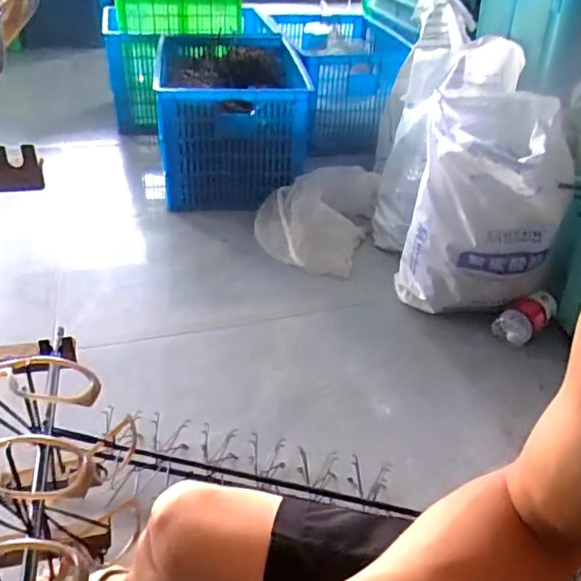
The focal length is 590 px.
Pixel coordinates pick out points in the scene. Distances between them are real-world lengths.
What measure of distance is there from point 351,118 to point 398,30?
529 mm

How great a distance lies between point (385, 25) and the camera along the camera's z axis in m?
2.47

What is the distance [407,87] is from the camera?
1747mm

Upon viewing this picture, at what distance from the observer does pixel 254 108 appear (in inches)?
68.83

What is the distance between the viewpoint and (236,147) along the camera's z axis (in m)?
1.73

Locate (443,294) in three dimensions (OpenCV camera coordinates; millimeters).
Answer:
(352, 10, 1352)

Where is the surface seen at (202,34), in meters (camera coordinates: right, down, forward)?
(-0.371, -1.084, 2.497)

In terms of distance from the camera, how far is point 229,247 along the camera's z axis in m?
1.74

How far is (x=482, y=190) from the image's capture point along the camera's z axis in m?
1.14

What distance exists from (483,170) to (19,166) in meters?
0.88

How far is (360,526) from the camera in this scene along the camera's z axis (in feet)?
1.60

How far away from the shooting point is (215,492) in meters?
0.51

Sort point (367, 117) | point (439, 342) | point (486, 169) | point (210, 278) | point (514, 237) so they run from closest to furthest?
point (486, 169)
point (514, 237)
point (439, 342)
point (210, 278)
point (367, 117)

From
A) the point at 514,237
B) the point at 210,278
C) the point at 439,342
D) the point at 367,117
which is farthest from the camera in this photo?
the point at 367,117

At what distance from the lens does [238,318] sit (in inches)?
55.77

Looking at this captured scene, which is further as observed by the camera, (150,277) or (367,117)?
(367,117)

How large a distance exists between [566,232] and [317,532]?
3.468 ft

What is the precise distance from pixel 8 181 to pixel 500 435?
3.745 feet

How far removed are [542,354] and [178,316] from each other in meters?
0.87

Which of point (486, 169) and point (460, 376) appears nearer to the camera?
point (486, 169)

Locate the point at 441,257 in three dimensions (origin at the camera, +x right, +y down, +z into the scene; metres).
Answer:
(0.330, -0.073, 1.290)

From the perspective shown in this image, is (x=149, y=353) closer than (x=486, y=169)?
No

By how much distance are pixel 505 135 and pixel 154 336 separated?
90.2cm
